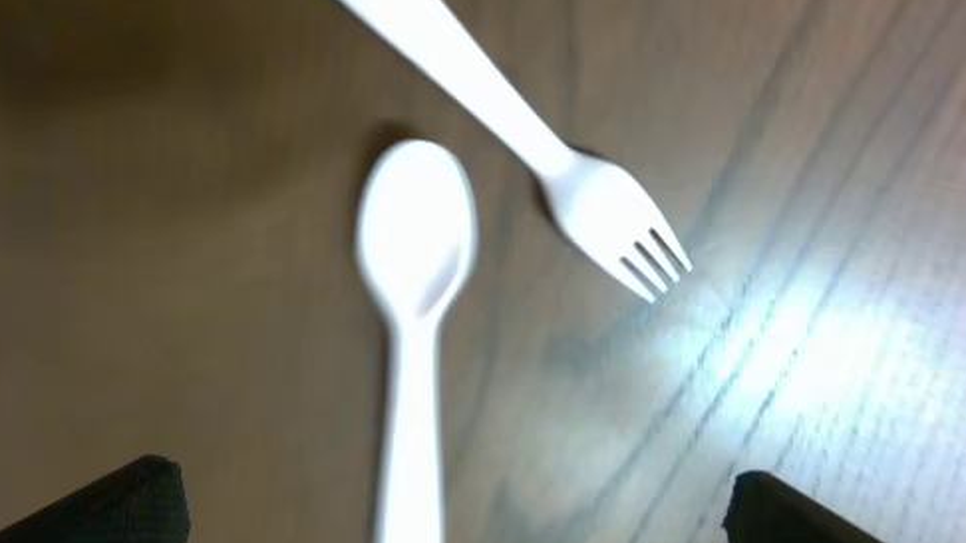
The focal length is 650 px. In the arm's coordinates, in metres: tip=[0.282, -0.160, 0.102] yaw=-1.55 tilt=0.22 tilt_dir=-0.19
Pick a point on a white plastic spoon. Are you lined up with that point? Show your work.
White plastic spoon: at (414, 235)
Spot straight below the gripper: (437, 319)
Gap right in the picture ≈ -0.006 m
Gap up in the picture ≈ 0.026 m
Picture right, in the arm's axes = (cos(yaw), sin(yaw)) = (cos(-1.55), sin(-1.55)) = (0.021, -1.000)
Picture up, in the arm's axes = (-sin(yaw), cos(yaw)) = (1.000, 0.021)
Move = gap right × picture right + gap up × picture up = -0.006 × (0.021, -1.000) + 0.026 × (1.000, 0.021) = (0.026, 0.007) m
New position = tip + move = (0.282, -0.160) + (0.026, 0.007) = (0.308, -0.153) m
Distance to move = √(0.026² + 0.007²) = 0.027 m
Lined up (within 0.02 m)? 0.027 ≥ 0.02, so no
